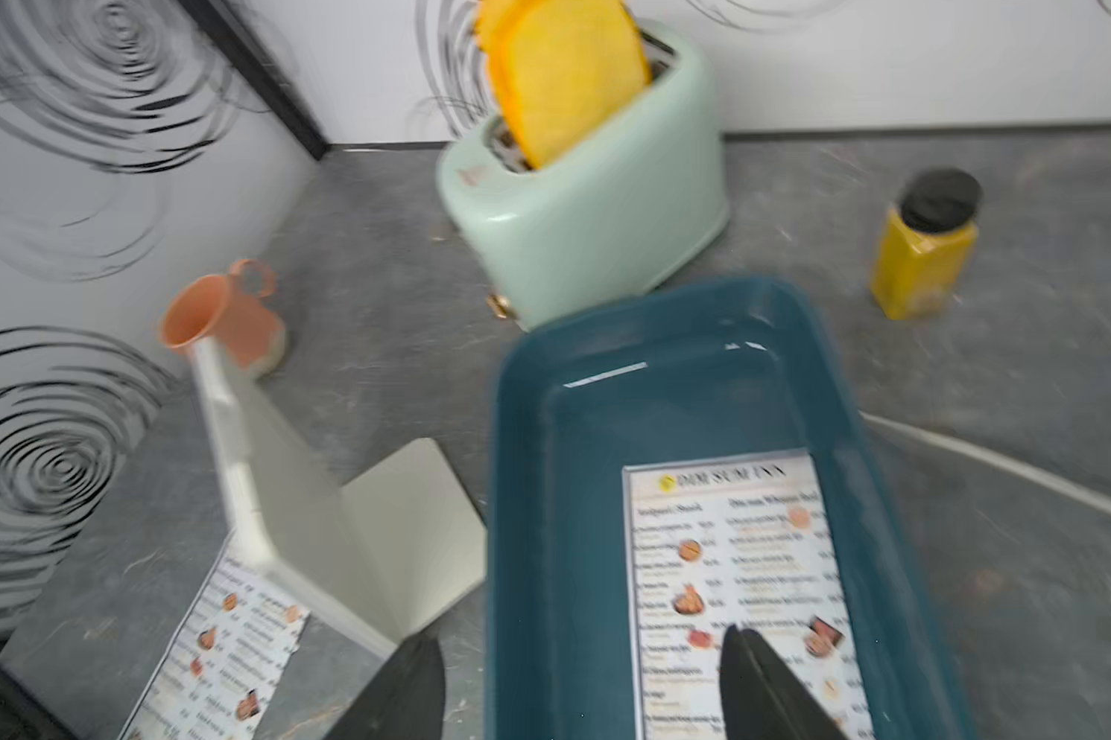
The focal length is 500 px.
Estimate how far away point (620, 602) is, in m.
0.364
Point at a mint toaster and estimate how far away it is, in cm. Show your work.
Pixel: (583, 231)
Endpoints: (480, 258), (718, 111)
Size in the image = √((718 − 480)² + (258 − 111)²) = 280 px
Actual size ≈ 21.2 cm
Depth = focal length × actual size ÷ size in the image = 500 × 21.2 ÷ 280 = 37.9 cm
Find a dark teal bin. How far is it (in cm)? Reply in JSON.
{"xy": [711, 401], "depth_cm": 41.0}
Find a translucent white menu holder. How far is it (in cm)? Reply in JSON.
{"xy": [399, 553], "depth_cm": 43.5}
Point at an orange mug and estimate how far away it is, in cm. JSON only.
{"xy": [215, 308], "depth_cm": 57.0}
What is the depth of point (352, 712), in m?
0.074
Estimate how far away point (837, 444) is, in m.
0.336
